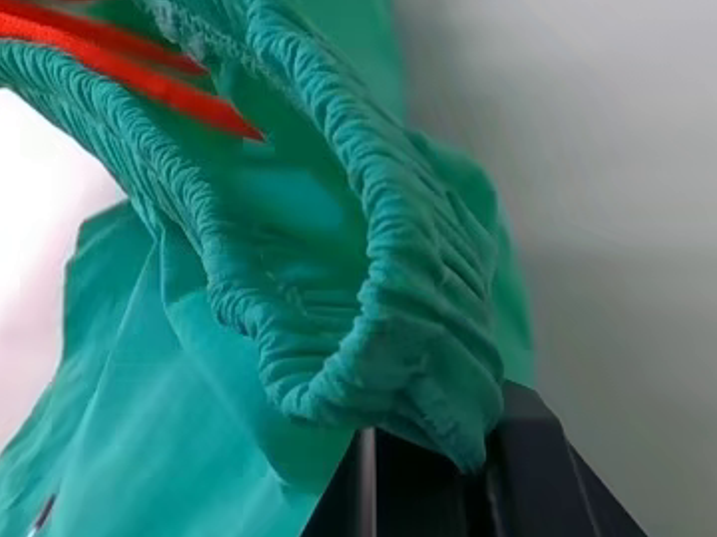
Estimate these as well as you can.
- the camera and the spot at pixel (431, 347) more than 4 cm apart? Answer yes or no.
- Yes.
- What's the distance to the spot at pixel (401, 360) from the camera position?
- About 6.7 cm.
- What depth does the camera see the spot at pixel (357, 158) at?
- About 7.1 cm.
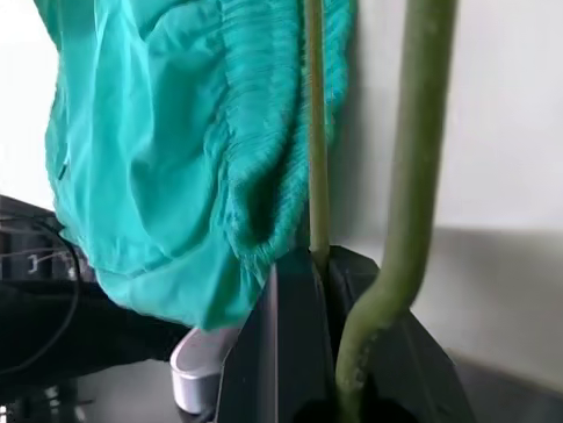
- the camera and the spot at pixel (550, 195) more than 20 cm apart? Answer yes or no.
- No.
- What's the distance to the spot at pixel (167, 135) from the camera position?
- About 12.9 cm.
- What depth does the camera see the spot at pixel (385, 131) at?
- About 10.8 cm.
